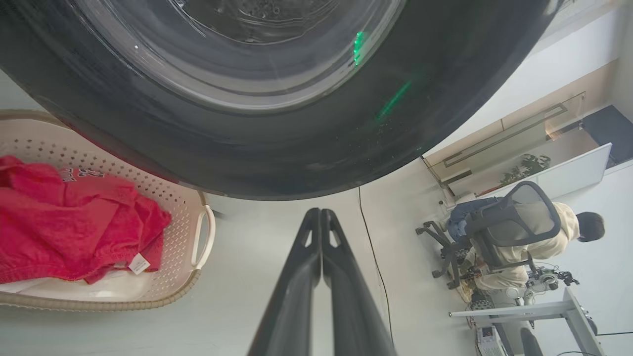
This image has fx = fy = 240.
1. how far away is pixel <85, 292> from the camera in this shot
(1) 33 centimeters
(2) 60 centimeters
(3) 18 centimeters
(1)
